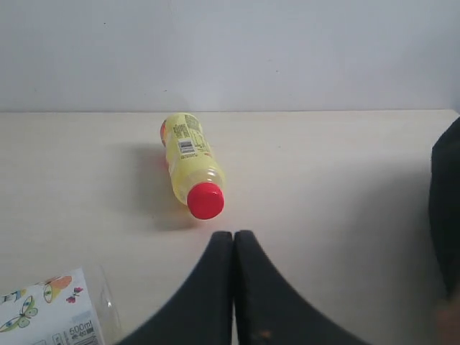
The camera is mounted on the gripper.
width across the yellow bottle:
5.8 centimeters.
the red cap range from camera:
37.4 centimeters.
